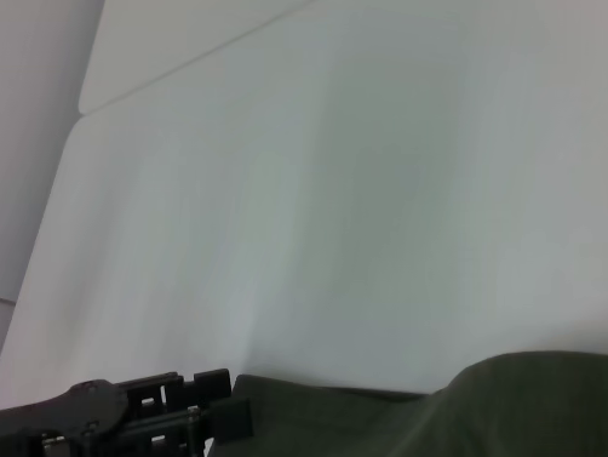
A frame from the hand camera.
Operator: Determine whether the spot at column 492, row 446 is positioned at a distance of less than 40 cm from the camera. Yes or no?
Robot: Yes
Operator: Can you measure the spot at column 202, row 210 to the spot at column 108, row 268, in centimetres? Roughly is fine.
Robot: 13 cm
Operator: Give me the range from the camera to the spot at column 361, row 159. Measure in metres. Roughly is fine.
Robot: 0.40 m
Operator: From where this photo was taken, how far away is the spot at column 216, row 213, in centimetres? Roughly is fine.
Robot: 50 cm
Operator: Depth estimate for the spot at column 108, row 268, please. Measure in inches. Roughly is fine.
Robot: 24 in
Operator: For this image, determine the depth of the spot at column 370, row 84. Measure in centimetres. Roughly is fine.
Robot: 42 cm
